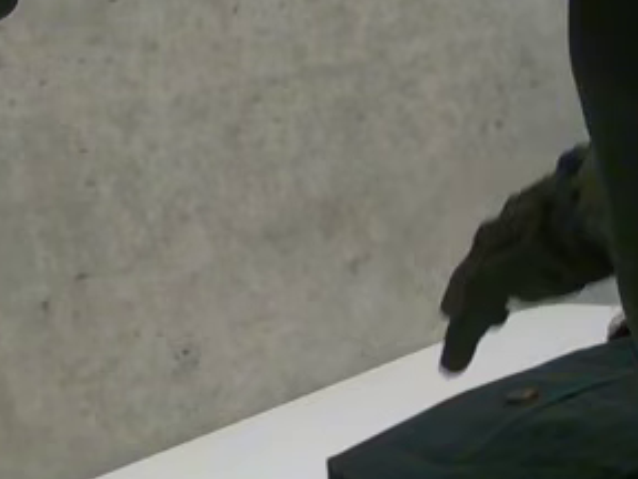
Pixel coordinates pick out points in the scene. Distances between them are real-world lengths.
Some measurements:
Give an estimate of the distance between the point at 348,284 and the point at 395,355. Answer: Around 0.094 metres.
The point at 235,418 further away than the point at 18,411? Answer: Yes
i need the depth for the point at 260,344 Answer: It's roughly 0.814 metres from the lens.
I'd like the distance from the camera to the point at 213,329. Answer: Roughly 0.787 metres.
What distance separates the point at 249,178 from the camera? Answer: 0.811 metres or so.
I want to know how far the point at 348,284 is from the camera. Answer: Estimated at 0.872 metres.
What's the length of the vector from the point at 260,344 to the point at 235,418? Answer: Around 0.072 metres.
